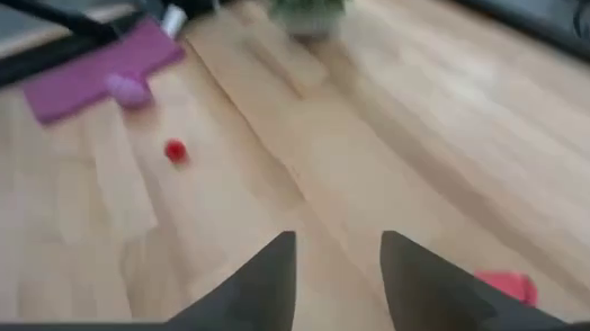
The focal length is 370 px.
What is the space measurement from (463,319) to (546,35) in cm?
55.0

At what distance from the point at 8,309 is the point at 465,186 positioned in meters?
0.444

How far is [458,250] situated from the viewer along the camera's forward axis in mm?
306

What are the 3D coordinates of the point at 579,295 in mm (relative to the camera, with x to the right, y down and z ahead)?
(220, 100, 267)

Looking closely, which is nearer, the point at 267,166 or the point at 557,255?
the point at 557,255

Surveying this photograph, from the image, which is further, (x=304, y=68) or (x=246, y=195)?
(x=304, y=68)

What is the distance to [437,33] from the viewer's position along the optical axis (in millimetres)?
530

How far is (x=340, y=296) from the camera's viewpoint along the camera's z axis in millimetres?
296

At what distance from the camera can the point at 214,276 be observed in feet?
1.068

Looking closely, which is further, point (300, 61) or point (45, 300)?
point (300, 61)

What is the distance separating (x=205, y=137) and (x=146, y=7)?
1.203ft

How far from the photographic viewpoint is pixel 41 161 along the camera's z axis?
0.468 meters

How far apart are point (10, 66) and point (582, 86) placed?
0.822m

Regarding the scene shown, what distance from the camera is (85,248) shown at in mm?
369

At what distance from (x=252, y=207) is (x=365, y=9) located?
412 millimetres

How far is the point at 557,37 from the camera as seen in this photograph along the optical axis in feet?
1.514

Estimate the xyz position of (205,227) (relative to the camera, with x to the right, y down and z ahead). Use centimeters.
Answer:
(-8.9, 6.2, 36.3)

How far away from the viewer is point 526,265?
0.948 feet

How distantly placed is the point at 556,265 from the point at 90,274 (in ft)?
1.358

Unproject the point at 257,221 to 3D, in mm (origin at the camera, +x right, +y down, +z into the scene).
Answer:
(-37, 55, 358)

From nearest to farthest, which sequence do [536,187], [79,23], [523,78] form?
[536,187] < [523,78] < [79,23]

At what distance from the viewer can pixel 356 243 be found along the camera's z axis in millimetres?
326

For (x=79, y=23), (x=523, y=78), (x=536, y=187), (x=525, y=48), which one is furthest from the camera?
(x=79, y=23)
